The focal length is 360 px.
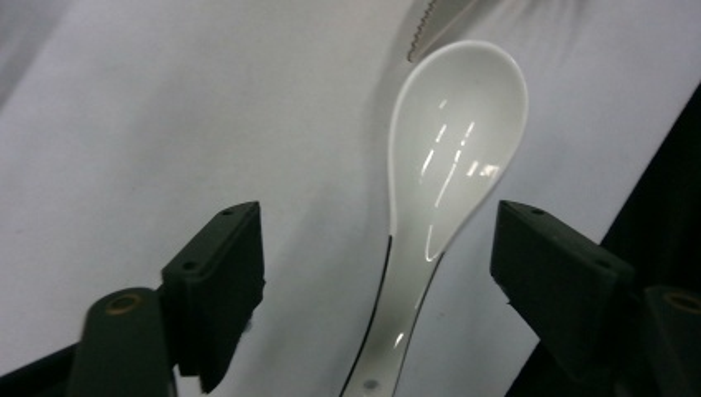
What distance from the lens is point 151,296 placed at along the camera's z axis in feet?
0.212

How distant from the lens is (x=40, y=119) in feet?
0.433

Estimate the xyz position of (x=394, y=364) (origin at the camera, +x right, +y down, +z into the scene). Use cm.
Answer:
(1.6, 5.9, 12.7)

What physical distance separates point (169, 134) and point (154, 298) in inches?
3.37

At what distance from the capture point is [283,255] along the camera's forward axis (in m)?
0.130

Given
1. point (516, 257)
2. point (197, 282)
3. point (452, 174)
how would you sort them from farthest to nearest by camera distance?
point (452, 174)
point (516, 257)
point (197, 282)

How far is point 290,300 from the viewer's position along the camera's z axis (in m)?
0.129

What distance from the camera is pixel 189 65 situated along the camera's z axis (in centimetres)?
13.3

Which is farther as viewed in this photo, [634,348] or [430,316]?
[430,316]

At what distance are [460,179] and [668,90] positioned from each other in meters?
0.087

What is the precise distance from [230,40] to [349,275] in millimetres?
98

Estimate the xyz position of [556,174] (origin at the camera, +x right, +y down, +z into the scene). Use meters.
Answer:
(0.075, -0.009, 0.131)

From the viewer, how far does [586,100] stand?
0.132m

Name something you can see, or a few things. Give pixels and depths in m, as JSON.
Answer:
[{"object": "white ceramic spoon", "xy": [452, 156], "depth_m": 0.124}]

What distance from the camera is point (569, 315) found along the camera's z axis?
72mm

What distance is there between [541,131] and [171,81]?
0.138 meters

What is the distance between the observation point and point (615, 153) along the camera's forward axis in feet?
0.430

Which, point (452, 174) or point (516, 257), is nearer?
point (516, 257)
